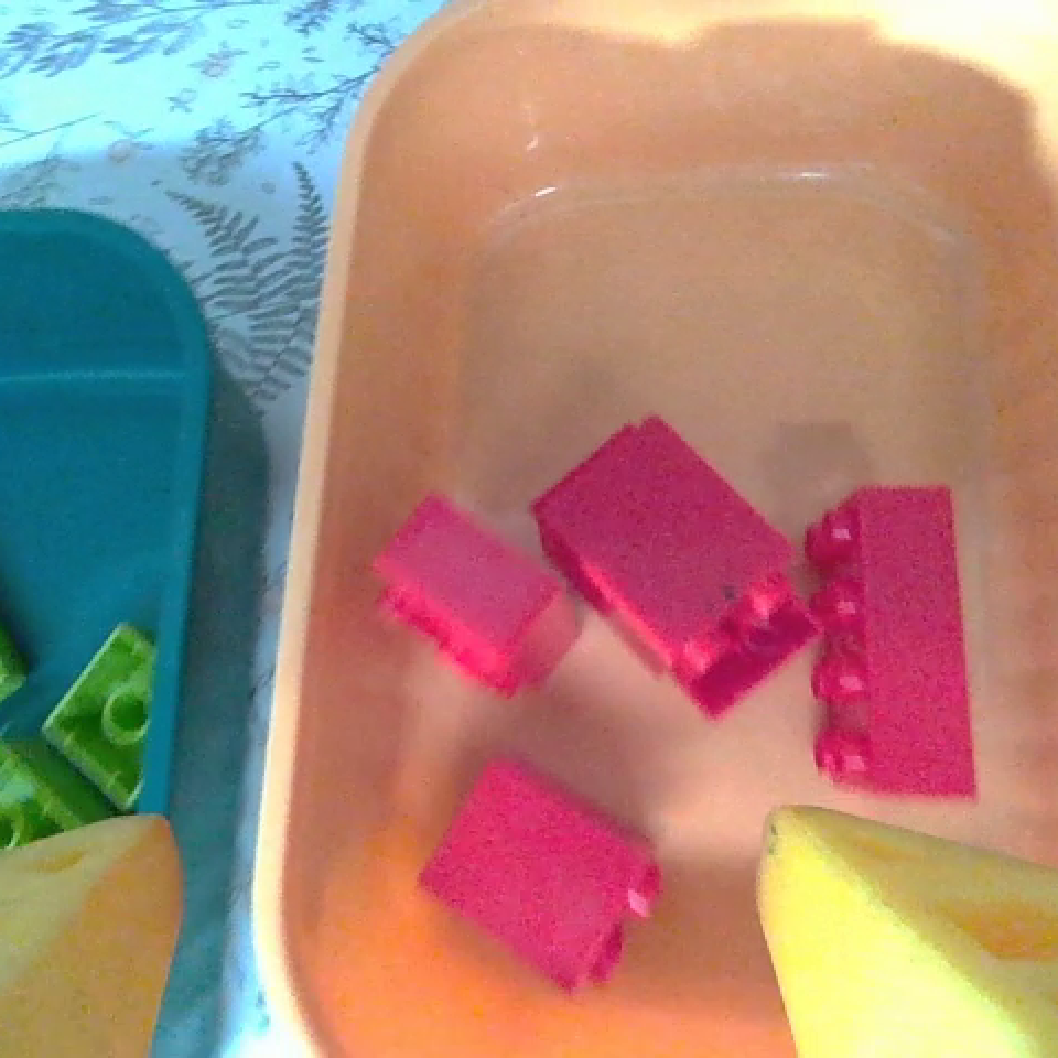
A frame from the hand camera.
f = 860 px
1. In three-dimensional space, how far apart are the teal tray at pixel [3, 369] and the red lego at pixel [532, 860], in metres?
Approximately 0.209 m
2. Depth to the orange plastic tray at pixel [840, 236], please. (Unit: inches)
Approximately 8.9 in
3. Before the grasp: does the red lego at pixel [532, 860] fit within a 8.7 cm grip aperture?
Yes
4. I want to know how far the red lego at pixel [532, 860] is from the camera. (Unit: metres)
Approximately 0.176 m
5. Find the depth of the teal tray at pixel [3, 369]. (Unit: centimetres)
Approximately 25.8 cm
